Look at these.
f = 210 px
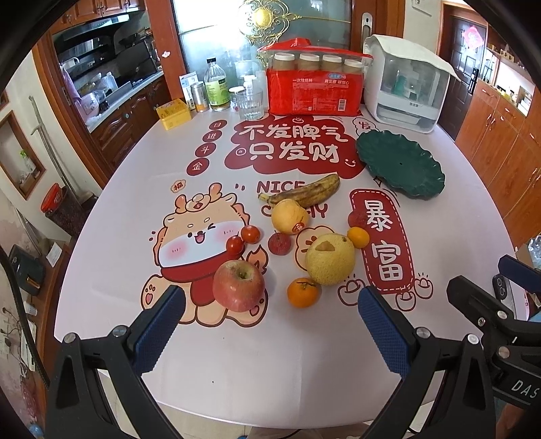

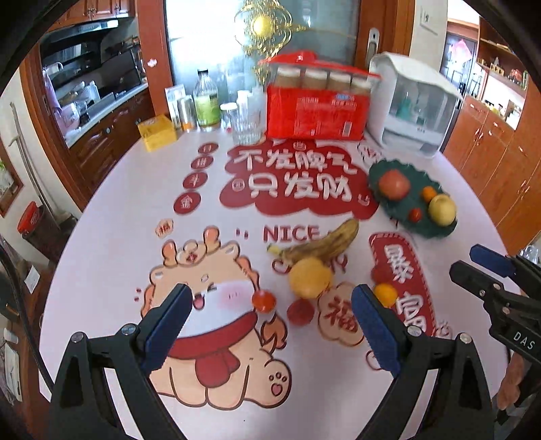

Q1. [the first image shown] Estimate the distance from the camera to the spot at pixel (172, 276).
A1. ~30 cm

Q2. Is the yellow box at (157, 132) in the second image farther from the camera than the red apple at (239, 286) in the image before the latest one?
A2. Yes

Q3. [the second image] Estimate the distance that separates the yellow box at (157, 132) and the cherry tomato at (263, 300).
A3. ~54 cm

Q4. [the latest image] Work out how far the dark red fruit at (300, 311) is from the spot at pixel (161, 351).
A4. ~21 cm

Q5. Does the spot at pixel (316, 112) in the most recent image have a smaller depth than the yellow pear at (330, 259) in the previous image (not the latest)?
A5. No

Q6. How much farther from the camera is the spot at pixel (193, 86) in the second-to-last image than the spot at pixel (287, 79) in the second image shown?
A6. 17 cm

